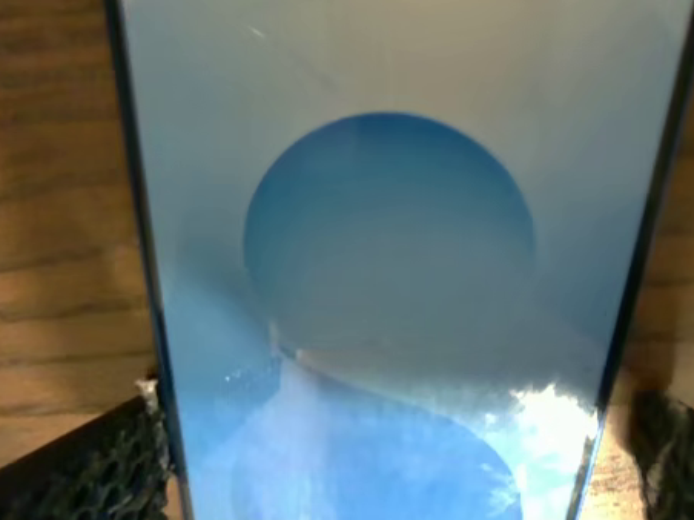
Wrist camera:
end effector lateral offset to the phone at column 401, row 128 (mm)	left: 1
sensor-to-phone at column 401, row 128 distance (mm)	72
